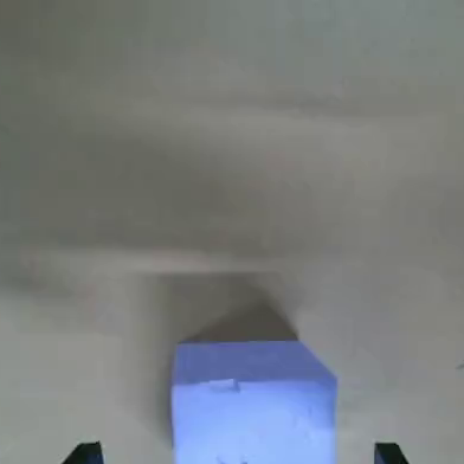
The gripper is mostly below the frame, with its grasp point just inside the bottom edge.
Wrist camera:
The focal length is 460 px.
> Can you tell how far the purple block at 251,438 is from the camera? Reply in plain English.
About 16.0 cm from the camera.
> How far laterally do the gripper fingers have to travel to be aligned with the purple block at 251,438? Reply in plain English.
0.3 cm to the right, approximately.
